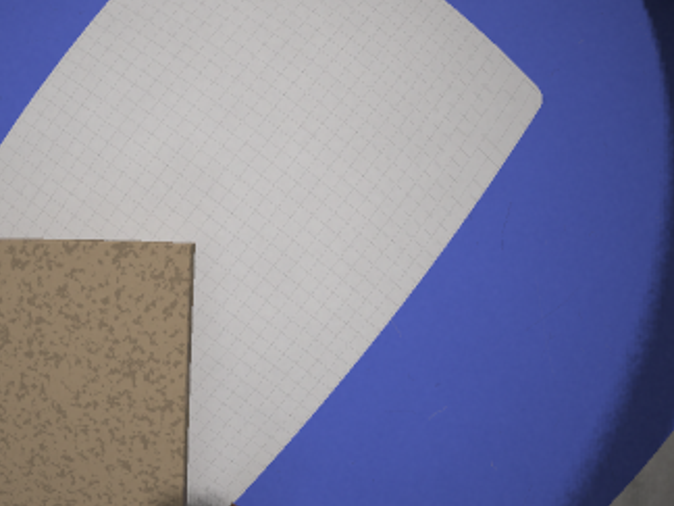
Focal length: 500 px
[request] Depth of the surface at column 15, row 415 from the viewer?
[reply] 218 millimeters
[request] How far does the box at column 65, row 409 lie from the point of view of this shot?
[reply] 224 millimeters
[request] Please identify which of the surface at column 598, row 188 and the surface at column 182, row 217 is nearest the camera.
[reply] the surface at column 182, row 217
[request] Does the surface at column 618, row 473 appear closer to the camera than the surface at column 367, row 113 in this picture? Yes or no?
[reply] no
[request] How far apart, point to point, are the box at column 65, row 409 and the surface at column 7, row 471?
[reply] 59 millimeters
[request] Can you estimate how far the surface at column 618, row 473 is from the surface at column 367, row 113?
[reply] 333 millimeters
